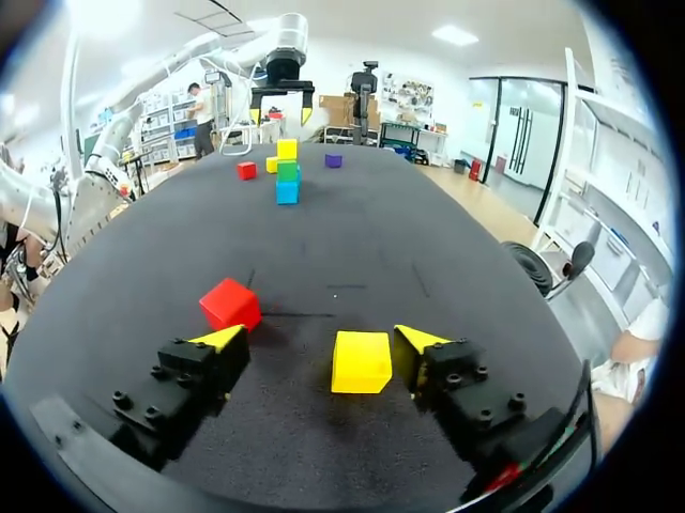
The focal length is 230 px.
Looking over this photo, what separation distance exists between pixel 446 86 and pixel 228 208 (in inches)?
209.80

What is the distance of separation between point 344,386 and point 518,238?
281.8cm

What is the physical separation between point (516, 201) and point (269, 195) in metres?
4.133

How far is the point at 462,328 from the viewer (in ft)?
0.511

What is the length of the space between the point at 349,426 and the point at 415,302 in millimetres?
118

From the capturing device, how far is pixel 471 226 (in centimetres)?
31.5

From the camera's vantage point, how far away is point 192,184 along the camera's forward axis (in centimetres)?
41.6

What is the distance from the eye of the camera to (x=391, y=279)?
206 mm

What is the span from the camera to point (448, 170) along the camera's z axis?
13.055 feet

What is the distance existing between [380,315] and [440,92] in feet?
17.350

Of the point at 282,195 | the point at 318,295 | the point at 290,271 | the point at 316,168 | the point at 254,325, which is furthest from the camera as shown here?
the point at 316,168

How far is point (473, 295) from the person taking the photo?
18.8cm

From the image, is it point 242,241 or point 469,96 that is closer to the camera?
point 242,241

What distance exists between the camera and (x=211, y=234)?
25.3 centimetres

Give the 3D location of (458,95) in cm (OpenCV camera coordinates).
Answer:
(285.8, -334.3, 346.7)

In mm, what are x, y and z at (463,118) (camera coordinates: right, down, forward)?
(3032, -2906, 3733)

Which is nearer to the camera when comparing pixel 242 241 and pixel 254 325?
pixel 254 325

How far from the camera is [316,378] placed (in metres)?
0.125

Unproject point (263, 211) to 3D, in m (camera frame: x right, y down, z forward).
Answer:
(-0.091, -0.053, 0.311)

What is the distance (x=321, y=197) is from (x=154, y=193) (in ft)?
1.214

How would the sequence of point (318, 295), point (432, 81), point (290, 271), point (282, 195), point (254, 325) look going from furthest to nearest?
1. point (432, 81)
2. point (282, 195)
3. point (290, 271)
4. point (318, 295)
5. point (254, 325)

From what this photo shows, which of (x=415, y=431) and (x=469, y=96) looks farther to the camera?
(x=469, y=96)

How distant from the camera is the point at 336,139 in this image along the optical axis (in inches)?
143.52
